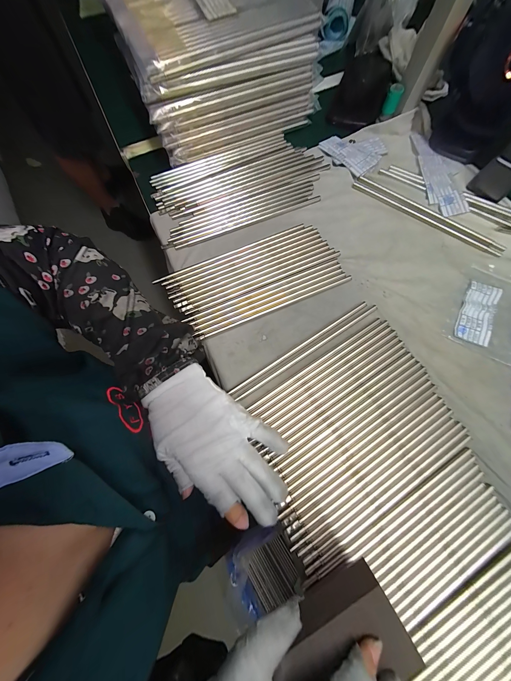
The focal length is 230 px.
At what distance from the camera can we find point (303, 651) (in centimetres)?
16.1

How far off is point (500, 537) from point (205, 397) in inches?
13.58

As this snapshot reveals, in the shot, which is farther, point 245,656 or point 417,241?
point 417,241

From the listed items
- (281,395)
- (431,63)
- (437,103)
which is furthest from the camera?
(437,103)

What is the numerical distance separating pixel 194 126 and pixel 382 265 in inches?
13.67

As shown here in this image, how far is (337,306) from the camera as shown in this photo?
32.0 cm

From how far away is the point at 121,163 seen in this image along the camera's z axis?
1154 mm

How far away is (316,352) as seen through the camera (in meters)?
0.301

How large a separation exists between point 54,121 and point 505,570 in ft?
5.653

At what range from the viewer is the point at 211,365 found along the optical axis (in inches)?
11.92

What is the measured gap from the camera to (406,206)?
0.367 meters

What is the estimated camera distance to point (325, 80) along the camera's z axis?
17.34 inches

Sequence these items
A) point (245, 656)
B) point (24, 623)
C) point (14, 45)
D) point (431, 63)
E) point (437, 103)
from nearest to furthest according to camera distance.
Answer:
point (24, 623)
point (245, 656)
point (431, 63)
point (437, 103)
point (14, 45)

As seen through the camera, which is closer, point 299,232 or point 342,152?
point 299,232

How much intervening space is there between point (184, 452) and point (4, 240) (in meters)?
0.233

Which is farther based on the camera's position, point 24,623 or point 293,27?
point 293,27

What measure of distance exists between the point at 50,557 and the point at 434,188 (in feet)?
1.962

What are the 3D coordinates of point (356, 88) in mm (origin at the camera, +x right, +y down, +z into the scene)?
(208, -520, 481)

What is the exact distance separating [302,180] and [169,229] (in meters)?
0.227

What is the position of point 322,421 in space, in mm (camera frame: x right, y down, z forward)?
(79, 96, 275)

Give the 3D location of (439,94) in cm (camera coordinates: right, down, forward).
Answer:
(34.1, -45.6, 43.3)

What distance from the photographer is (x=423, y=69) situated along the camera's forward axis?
334 millimetres

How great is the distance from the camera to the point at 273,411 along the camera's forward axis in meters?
0.279
